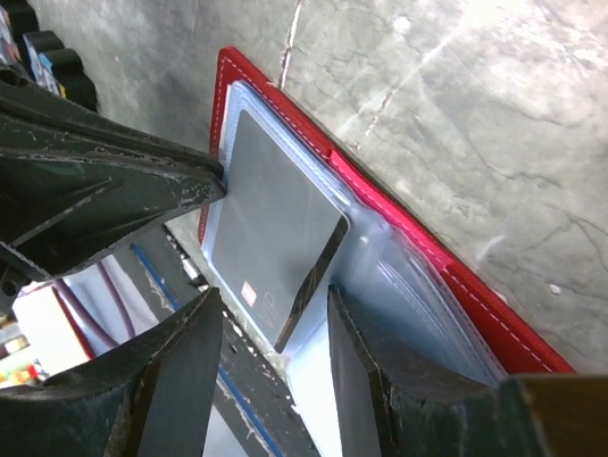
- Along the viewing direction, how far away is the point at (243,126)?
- Roughly 14.9 centimeters.
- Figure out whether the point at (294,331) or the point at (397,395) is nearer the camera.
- Looks like the point at (397,395).
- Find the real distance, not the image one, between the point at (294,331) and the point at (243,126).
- It comes to 7.7 centimeters.
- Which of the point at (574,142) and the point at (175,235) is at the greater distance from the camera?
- The point at (175,235) is more distant.
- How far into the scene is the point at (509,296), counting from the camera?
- About 10.3 centimeters.
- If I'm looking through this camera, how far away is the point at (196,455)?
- Somewhere near 10.9 centimeters.
